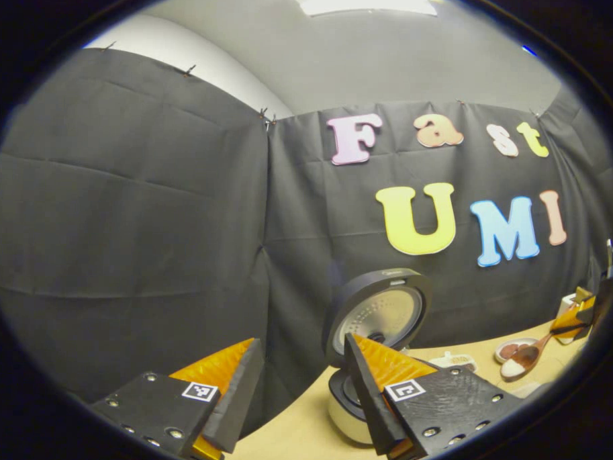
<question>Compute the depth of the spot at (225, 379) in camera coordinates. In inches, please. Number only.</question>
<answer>3.3</answer>
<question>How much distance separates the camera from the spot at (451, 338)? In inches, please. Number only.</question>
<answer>25.9</answer>
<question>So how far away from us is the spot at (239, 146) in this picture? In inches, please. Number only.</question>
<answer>39.3</answer>
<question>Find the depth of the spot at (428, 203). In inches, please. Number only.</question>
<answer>32.1</answer>
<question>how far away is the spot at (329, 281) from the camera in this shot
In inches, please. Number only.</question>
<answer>35.1</answer>
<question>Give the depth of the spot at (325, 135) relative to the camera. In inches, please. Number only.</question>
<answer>42.6</answer>
